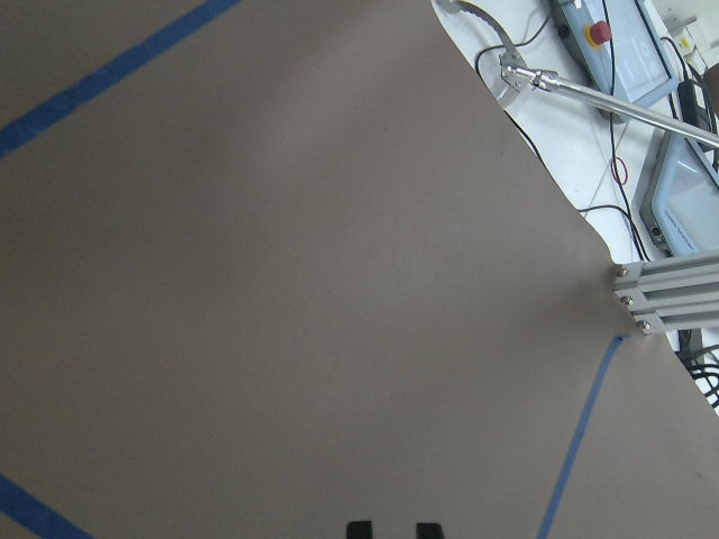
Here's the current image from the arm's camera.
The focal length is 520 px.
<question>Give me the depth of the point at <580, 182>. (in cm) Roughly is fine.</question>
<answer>66 cm</answer>
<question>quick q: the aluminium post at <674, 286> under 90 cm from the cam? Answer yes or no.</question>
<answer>yes</answer>
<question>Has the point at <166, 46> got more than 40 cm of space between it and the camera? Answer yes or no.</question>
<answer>no</answer>
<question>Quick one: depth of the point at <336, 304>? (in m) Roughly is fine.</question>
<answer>0.30 m</answer>
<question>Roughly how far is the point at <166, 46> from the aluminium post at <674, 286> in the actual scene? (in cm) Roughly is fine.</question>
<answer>41 cm</answer>
